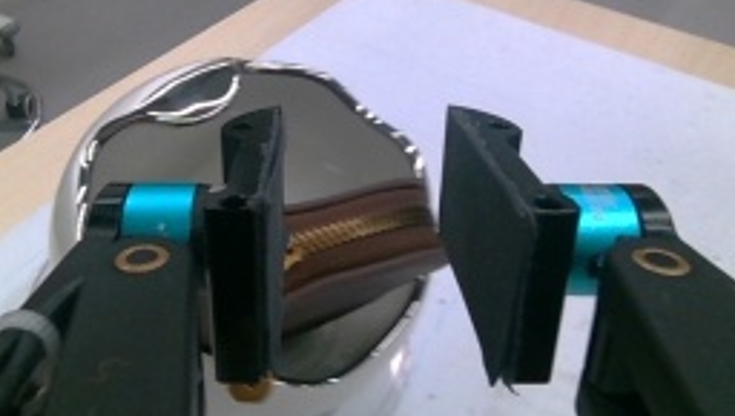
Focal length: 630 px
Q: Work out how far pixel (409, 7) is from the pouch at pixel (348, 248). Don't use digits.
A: Four hundred four millimetres
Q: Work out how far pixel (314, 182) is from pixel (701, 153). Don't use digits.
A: Two hundred eighty-seven millimetres
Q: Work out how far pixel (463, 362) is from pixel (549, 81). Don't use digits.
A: Two hundred fifty-five millimetres
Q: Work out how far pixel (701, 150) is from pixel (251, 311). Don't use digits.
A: Four hundred fifteen millimetres
